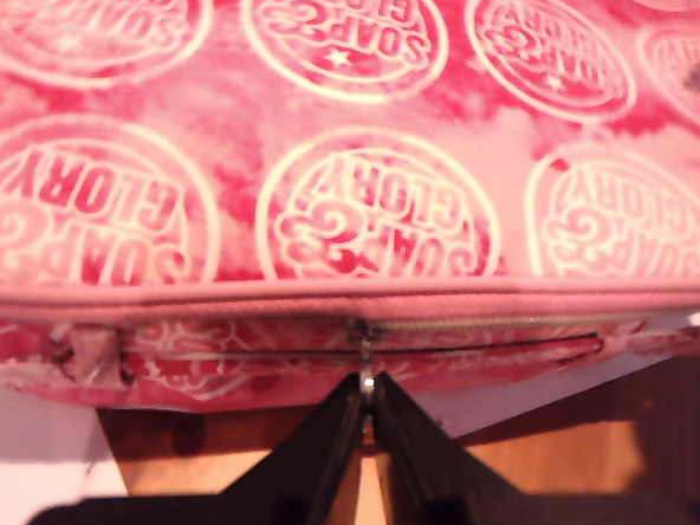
(1) Give the depth of the point at (558, 53) relative to the camera. [centimetres]
Solution: 16.2
(2) Need the closer of the point at (399, 470) and the point at (581, 295) to the camera.
Solution: point at (399, 470)
(3) closest to cam between the point at (674, 404) and the zipper at (483, 324)?
Solution: zipper at (483, 324)
